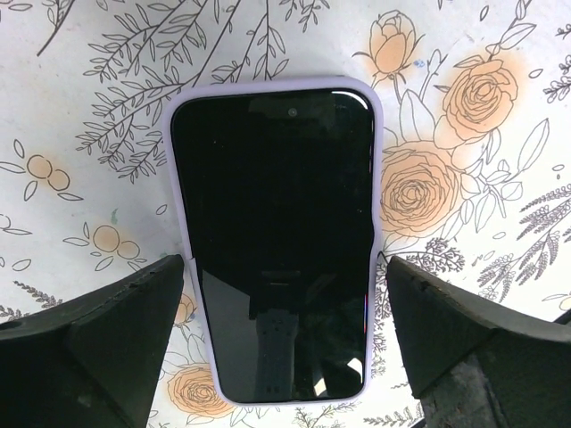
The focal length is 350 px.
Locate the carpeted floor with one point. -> This image doesn't seem to have a carpeted floor in it.
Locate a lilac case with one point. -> [379, 179]
